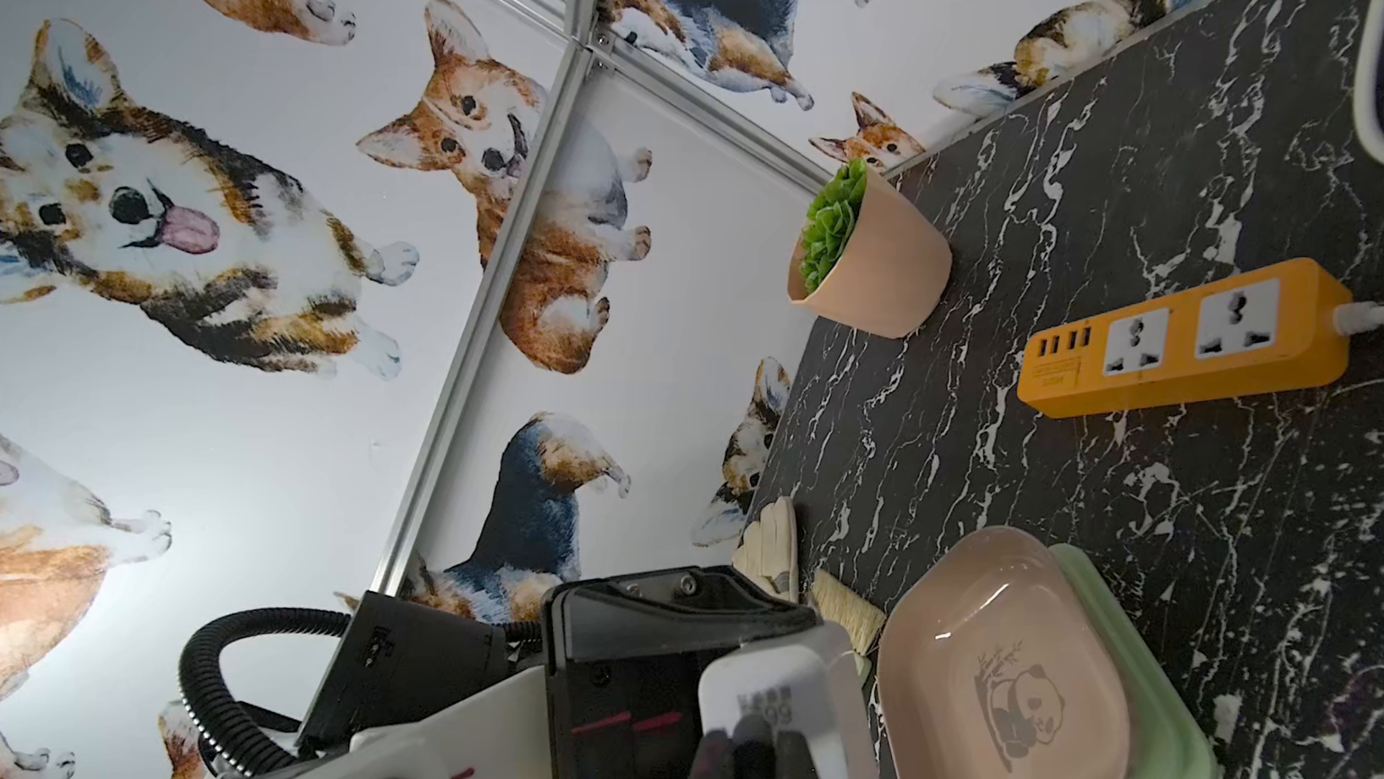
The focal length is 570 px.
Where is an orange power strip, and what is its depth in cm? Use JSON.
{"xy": [1240, 336], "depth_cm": 27.5}
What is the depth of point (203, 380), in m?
0.64
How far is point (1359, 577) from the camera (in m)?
0.23
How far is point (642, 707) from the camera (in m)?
0.18
